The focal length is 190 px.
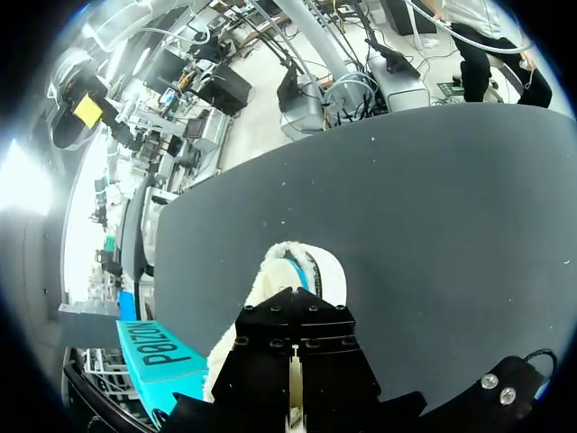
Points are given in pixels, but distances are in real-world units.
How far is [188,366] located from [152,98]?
3726 millimetres

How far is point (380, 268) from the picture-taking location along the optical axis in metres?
0.161

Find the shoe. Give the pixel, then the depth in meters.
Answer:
[303, 267], 0.141 meters

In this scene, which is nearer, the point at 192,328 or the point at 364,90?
the point at 192,328

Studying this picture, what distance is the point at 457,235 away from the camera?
12.4 centimetres

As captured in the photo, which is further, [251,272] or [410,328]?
[251,272]

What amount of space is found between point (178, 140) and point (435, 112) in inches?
97.66

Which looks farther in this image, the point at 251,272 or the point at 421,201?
the point at 251,272

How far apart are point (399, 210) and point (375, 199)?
0.027m

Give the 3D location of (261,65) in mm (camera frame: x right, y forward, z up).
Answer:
(-431, 1907, 2112)

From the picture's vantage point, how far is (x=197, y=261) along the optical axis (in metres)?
0.332

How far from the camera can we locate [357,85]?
72.2 centimetres

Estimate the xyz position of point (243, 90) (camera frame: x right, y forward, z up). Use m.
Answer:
(-0.565, 1.732, 1.482)

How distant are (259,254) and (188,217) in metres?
0.251

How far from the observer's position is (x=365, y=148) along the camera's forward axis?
0.631 feet

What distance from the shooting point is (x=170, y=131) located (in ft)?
5.140

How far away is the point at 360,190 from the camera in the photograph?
7.38 inches

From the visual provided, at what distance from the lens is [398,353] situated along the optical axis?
0.423ft
